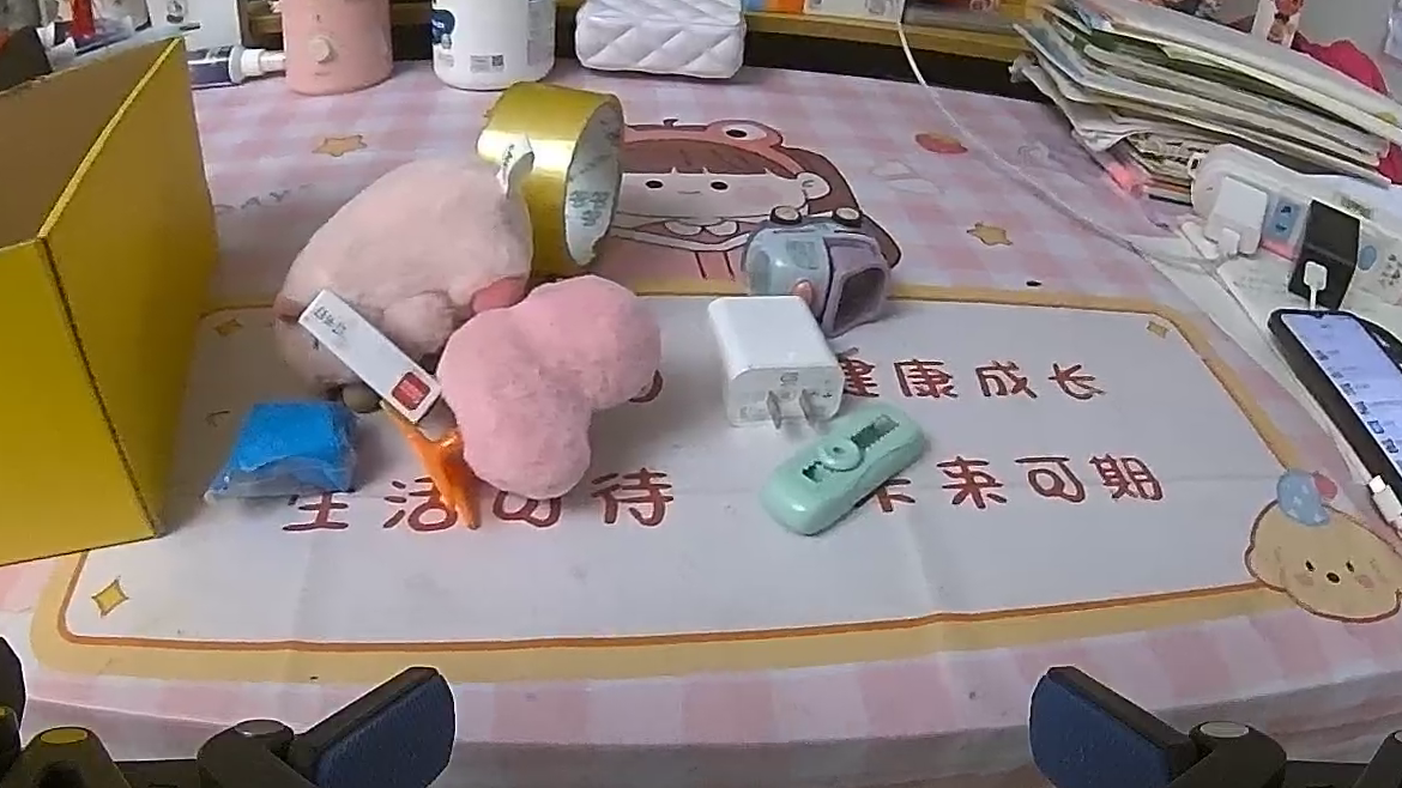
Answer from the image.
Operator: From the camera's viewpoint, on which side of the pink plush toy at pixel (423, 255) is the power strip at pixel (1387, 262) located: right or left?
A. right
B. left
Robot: A
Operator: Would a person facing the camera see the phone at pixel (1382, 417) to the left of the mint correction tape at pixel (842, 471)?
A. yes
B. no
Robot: A
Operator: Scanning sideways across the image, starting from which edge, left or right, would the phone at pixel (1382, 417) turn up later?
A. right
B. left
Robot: B
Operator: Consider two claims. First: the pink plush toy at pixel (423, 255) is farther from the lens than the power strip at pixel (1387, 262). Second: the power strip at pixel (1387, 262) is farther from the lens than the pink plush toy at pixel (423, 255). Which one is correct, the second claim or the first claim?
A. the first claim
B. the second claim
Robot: B
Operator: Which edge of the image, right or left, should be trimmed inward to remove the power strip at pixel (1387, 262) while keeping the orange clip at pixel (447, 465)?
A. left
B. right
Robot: B
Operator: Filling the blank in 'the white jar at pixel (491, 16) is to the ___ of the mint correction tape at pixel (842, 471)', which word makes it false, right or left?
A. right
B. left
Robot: A
